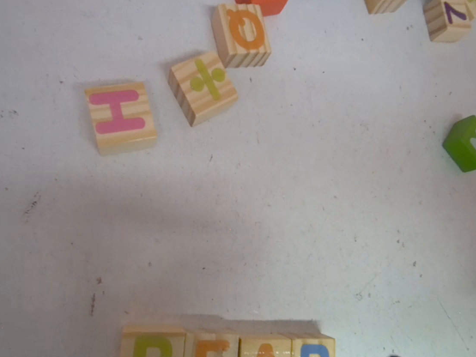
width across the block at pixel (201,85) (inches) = 1.2
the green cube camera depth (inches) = 8.8
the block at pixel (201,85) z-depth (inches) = 6.3
